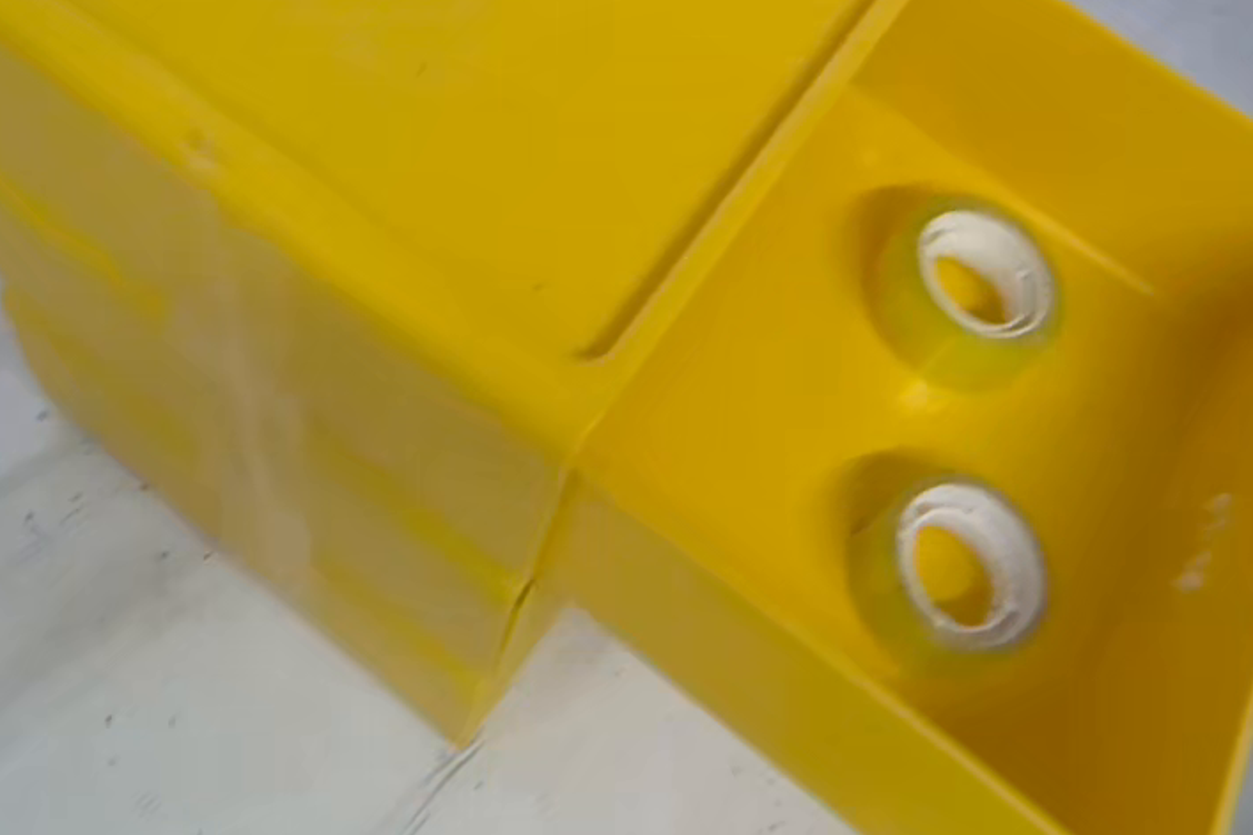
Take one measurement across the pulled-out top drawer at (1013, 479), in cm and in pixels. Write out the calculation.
True size: about 19.2 cm
Endpoints: (821, 798), (1236, 110)
Size in the image = sqrt((1236 - 821)^2 + (798 - 110)^2) = 803 px
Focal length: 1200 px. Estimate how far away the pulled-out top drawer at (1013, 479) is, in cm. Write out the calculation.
Distance from the camera = focal length * true size / size in the image = 1200 * 19.2 / 803 = 28.7 cm
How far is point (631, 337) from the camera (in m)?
0.229
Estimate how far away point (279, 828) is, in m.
0.393
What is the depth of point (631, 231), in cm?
24.5
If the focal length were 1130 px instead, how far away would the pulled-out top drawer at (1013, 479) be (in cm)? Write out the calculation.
Distance from the camera = focal length * true size / size in the image = 1130 * 19.2 / 803 = 27.0 cm
